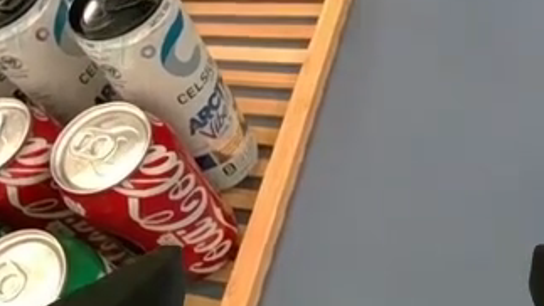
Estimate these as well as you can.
How far does the camera sit from the surface at (511, 219)? Measure in centimeters. Digits only.
32
How far does the camera sit from the surface at (135, 296)? Measure in centimeters. Digits only.
8
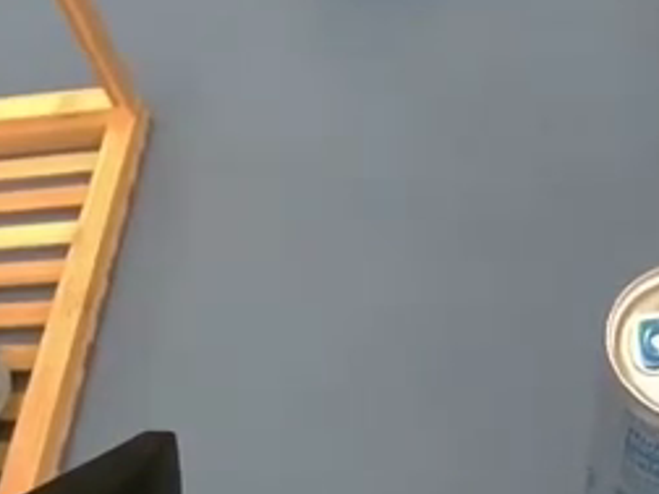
How far does the camera sit from the surface at (173, 395)? Measure in centimeters. Digits only.
40
How far does the camera sit from the surface at (291, 359)? Measure in centimeters. Digits only.
39
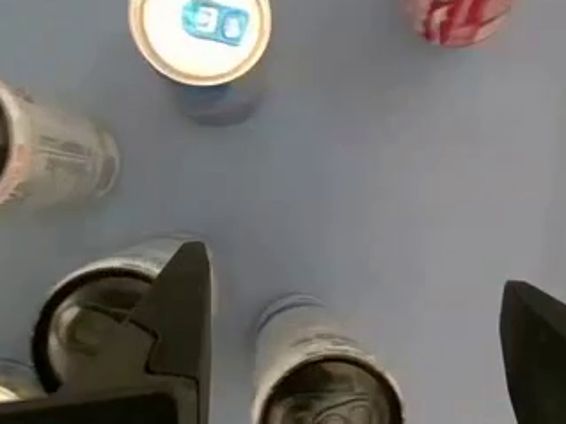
How far does the camera sit from the surface at (245, 31)? Measure in centimeters. Digits only.
22
How far does the camera sit from the surface at (300, 94)? Measure in centimeters. Digits only.
35
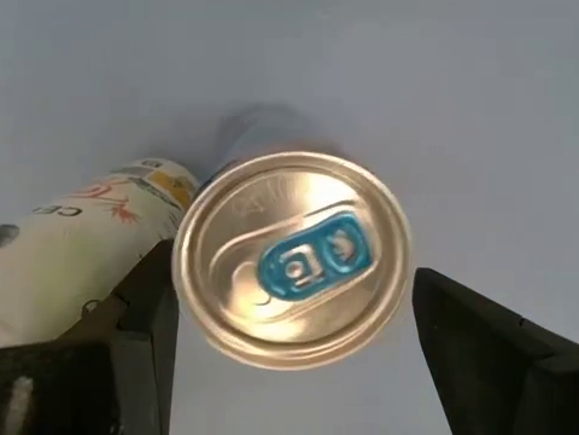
How far does the camera sit from the surface at (234, 257)? Measure in centimeters. Digits only.
8
How far does the camera sit from the surface at (448, 181)? Measure in centimeters. Digits only.
21
